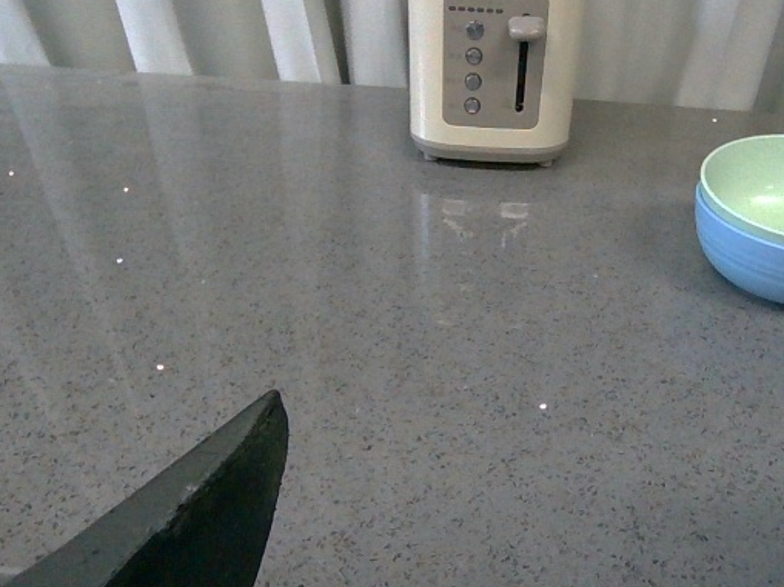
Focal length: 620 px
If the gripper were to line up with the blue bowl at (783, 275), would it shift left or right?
Right
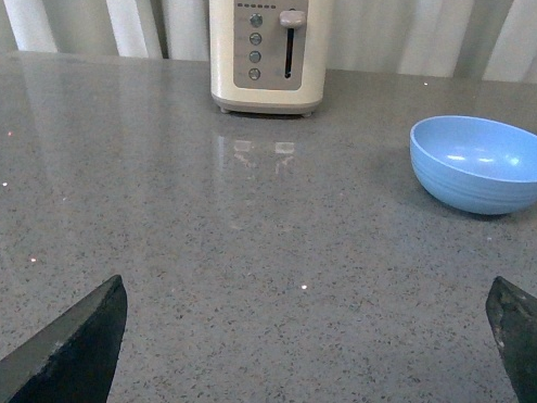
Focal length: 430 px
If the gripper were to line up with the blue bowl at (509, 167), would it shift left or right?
Right
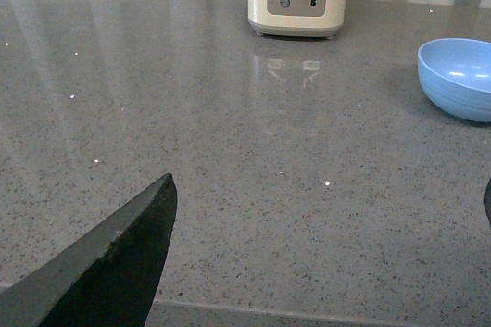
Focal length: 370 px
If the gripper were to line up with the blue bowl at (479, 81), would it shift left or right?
Right
